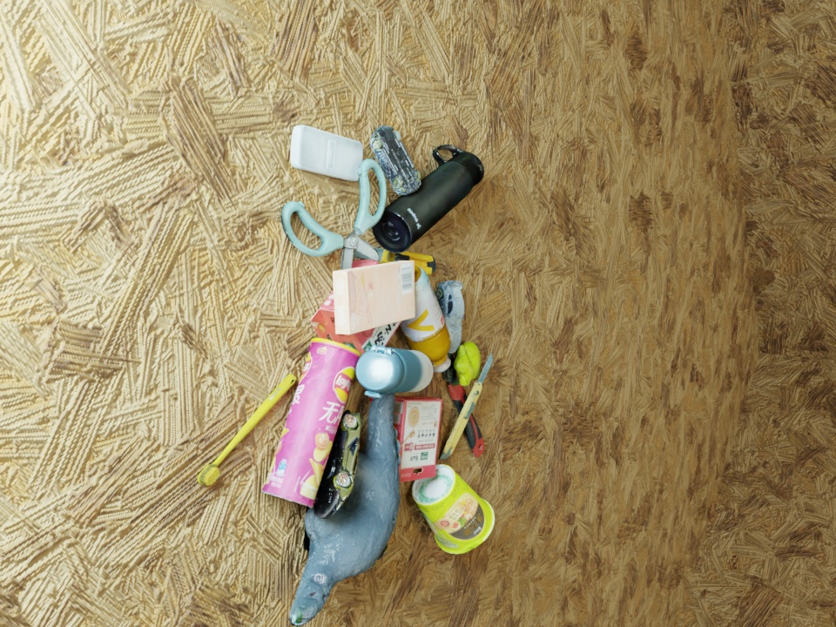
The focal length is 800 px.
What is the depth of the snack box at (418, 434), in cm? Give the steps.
Opposite edges: (418, 397), (418, 479)
Actual span across the line of sight ≈ 12.8 cm
Span in pixels = 479 - 397 = 82 px
Distance = focal length * actual span / span in pixels = 800 * 12.8 / 82 = 124.9 cm
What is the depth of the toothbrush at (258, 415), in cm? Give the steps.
Opposite edges: (296, 377), (200, 484)
Actual span across the line of sight ≈ 17.9 cm
Span in pixels = sqrt((296 - 200)^2 + (484 - 377)^2) = 144 px
Distance = focal length * actual span / span in pixels = 800 * 17.9 / 144 = 99.4 cm
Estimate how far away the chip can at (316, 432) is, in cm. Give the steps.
Opposite edges: (337, 341), (285, 500)
Actual span across the line of sight ≈ 21.7 cm
Span in pixels = sqrt((337 - 285)^2 + (500 - 341)^2) = 167 px
Distance = focal length * actual span / span in pixels = 800 * 21.7 / 167 = 104.0 cm
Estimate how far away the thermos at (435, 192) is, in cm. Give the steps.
Opposite edges: (470, 152), (381, 246)
Actual span across the line of sight ≈ 19.9 cm
Span in pixels = sqrt((470 - 381)^2 + (246 - 152)^2) = 129 px
Distance = focal length * actual span / span in pixels = 800 * 19.9 / 129 = 123.4 cm
